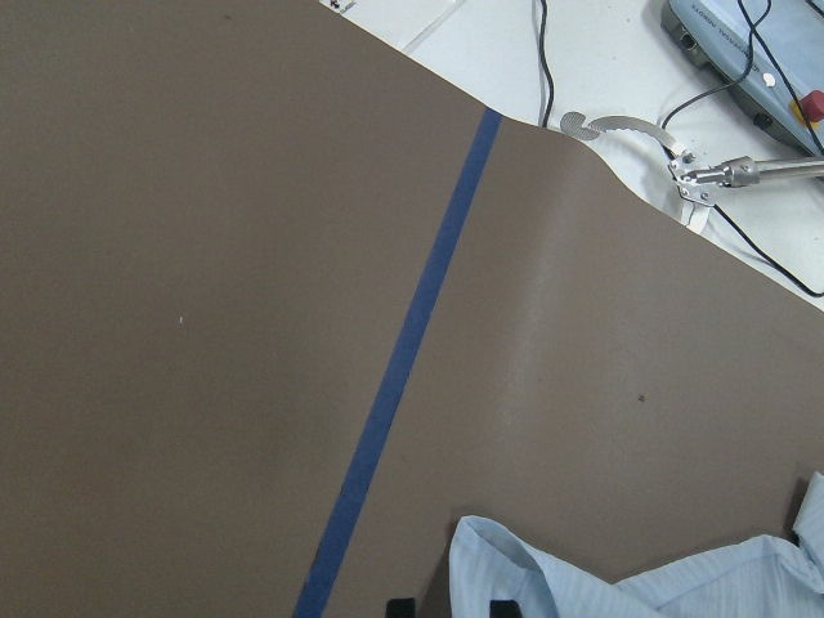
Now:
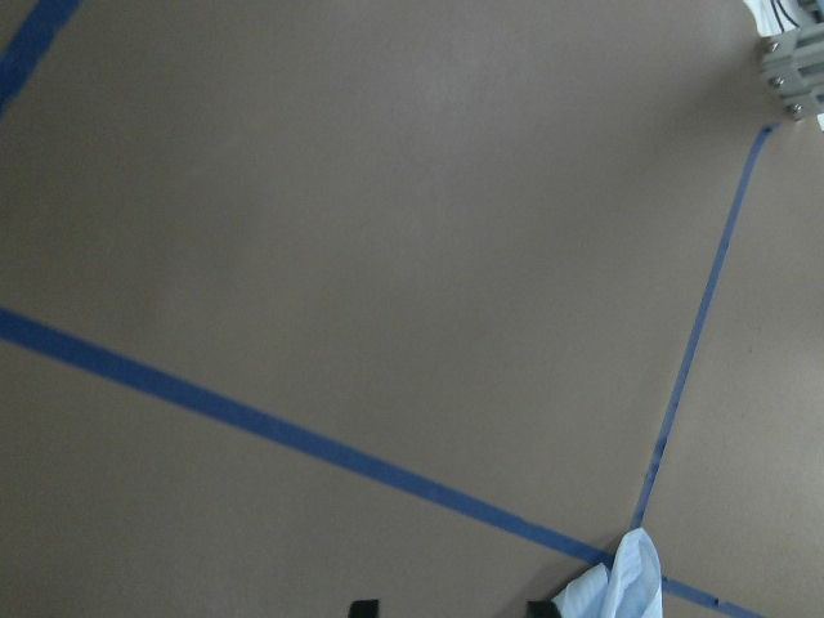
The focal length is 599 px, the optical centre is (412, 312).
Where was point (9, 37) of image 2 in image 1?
out of view
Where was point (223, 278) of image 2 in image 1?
out of view
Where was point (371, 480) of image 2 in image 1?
out of view
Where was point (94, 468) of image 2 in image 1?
out of view
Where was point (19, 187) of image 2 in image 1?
out of view
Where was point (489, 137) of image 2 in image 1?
out of view
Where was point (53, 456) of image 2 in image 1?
out of view
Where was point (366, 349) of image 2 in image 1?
out of view
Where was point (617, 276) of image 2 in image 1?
out of view
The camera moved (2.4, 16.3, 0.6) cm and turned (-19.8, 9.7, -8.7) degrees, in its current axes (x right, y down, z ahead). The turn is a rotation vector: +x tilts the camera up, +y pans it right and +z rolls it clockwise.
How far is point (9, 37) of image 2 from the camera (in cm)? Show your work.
In image 1: out of view, so can't triangulate
Estimated depth ≈ 19.6 cm
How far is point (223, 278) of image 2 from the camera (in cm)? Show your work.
In image 1: out of view, so can't triangulate
Estimated depth ≈ 23.6 cm
